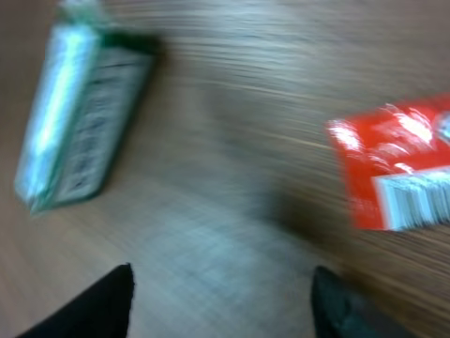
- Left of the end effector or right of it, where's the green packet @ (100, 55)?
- Left, judging by the image.
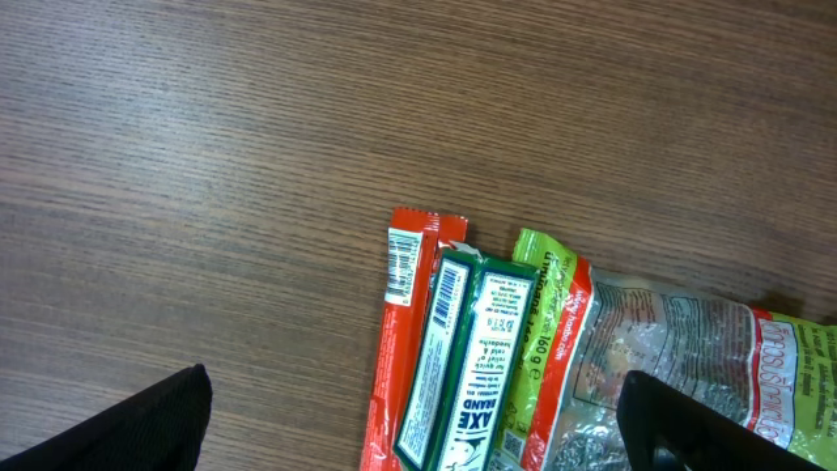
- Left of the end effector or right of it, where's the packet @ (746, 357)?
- Right, judging by the image.
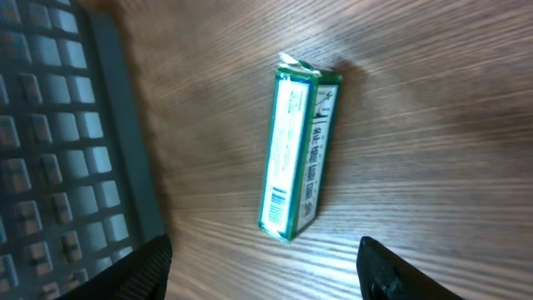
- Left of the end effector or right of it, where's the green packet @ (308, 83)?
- Right, judging by the image.
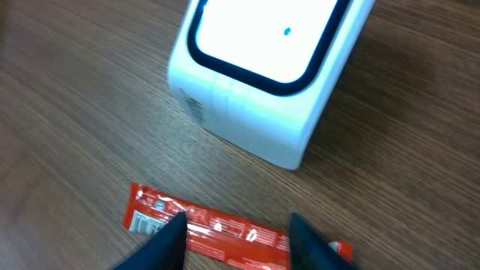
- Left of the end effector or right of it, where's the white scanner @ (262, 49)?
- Right, judging by the image.
